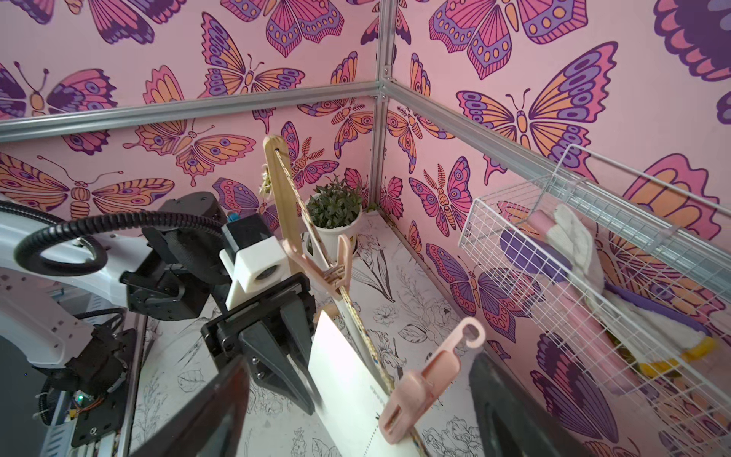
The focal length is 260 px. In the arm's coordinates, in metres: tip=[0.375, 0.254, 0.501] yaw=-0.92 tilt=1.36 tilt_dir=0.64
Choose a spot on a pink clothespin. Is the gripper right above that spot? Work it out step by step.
Pink clothespin: pixel (420, 387)
Spot straight below the gripper: (356, 441)
Offset right in the picture ≈ 0.027 m
Offset up in the picture ≈ 0.004 m
Picture right, in the arm's axes = (cos(yaw), sin(yaw)) = (cos(-0.92), sin(-0.92)) = (0.606, -0.796)
Picture up, in the arm's axes = (-sin(yaw), cos(yaw)) = (0.796, 0.606)
Move = offset right × picture right + offset up × picture up = 0.027 × (0.606, -0.796) + 0.004 × (0.796, 0.606) = (0.020, -0.019) m
Goal = tip + move = (0.375, 0.254) + (0.020, -0.019) = (0.395, 0.235) m
Length of the move = √(0.020² + (-0.019)²) = 0.028 m
Lined up (within 0.02 m)? 0.028 ≥ 0.02, so no
